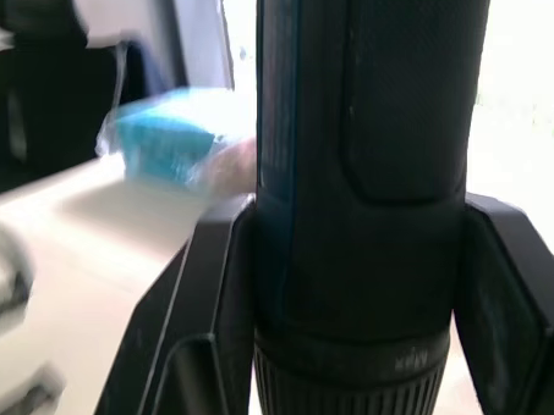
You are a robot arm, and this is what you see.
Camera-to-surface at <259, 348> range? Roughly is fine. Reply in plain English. Looking through the camera, the surface at <259, 348> is about 0.09 m away.
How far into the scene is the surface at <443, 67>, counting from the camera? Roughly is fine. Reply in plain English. Measured from the camera, the surface at <443, 67> is 0.07 m away.
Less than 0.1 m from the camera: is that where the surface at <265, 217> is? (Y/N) Y
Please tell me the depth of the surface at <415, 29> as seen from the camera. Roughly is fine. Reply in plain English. The image puts the surface at <415, 29> at a depth of 0.06 m.
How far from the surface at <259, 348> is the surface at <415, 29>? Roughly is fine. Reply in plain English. The surface at <259, 348> lies at a distance from the surface at <415, 29> of about 0.06 m.
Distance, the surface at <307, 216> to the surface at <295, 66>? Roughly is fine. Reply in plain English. The distance from the surface at <307, 216> to the surface at <295, 66> is 0.02 m.
